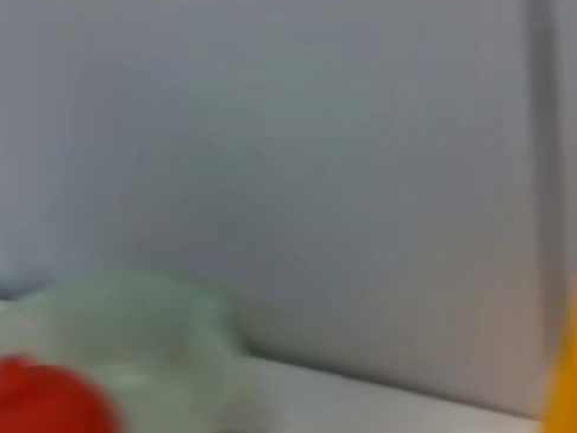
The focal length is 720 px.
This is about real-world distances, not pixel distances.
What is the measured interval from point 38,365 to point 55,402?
3.3 cm

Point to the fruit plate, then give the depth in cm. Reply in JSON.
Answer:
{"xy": [148, 320], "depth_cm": 48.1}

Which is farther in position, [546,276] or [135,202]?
[135,202]

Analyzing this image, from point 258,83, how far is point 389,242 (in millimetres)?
108

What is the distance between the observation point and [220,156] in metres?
0.406

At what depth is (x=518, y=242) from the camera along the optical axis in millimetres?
349

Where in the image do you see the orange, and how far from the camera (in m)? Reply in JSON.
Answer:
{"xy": [38, 421], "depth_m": 0.403}

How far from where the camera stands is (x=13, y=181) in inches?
19.64

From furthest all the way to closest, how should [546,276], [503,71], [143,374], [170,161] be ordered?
[143,374] > [170,161] > [546,276] > [503,71]

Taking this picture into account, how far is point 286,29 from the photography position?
33.8cm

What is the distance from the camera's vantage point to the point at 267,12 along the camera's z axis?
33.8cm

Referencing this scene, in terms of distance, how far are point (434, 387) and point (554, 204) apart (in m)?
0.151

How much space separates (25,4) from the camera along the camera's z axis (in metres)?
0.395

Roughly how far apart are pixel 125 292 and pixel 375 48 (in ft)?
0.845

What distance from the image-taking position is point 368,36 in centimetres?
31.7

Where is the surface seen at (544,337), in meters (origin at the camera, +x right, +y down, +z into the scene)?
(0.131, 0.062, 0.378)

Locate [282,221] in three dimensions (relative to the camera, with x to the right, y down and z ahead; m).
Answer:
(-0.003, 0.003, 0.411)

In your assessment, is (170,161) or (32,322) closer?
(170,161)

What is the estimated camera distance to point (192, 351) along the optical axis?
456 mm
